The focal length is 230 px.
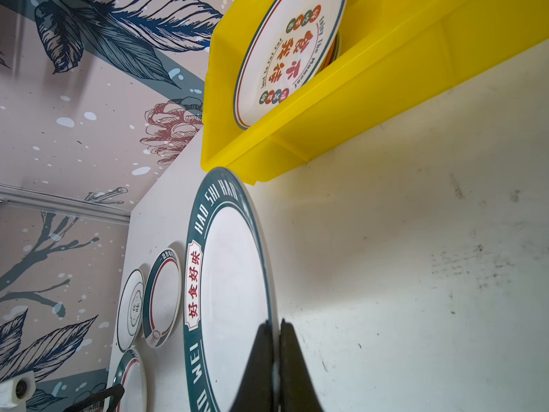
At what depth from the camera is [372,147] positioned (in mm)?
241

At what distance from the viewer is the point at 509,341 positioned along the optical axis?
147 millimetres

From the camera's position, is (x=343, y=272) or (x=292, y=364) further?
(x=343, y=272)

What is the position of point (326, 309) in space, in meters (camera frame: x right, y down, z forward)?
(0.054, 0.099, 0.239)

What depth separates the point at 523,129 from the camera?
162 mm

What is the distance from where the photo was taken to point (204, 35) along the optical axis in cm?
42.3

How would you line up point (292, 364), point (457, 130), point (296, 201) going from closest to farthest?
point (292, 364) → point (457, 130) → point (296, 201)

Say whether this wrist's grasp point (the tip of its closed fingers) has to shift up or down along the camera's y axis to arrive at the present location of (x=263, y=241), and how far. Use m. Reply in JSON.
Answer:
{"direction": "up", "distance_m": 0.034}

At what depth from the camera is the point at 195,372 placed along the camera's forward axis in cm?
19.9

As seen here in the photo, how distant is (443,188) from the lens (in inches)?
7.44

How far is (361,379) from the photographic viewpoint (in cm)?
20.3

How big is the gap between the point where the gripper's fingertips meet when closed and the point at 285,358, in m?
0.023

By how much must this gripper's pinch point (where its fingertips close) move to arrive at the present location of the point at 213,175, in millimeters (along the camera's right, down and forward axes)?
(-45, -70, 78)

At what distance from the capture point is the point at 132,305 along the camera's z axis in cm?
62.5

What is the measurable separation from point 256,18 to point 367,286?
0.371m

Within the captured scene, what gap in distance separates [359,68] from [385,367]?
21.9 cm

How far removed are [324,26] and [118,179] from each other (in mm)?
732

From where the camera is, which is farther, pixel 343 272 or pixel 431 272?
pixel 343 272

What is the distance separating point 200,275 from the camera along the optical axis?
21.5cm

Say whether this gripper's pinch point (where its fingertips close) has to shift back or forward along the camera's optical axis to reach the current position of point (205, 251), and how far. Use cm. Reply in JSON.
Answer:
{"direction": "forward", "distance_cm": 11.4}

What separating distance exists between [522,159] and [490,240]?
0.057 metres

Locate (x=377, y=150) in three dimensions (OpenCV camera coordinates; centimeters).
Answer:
(10.6, -5.3, 23.6)

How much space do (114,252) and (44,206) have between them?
237 millimetres

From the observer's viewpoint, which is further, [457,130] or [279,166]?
[279,166]

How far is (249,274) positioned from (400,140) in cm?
18.4

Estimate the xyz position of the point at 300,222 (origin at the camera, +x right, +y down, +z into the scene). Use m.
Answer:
(0.032, 0.020, 0.287)

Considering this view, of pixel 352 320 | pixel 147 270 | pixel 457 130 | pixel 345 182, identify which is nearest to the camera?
pixel 457 130
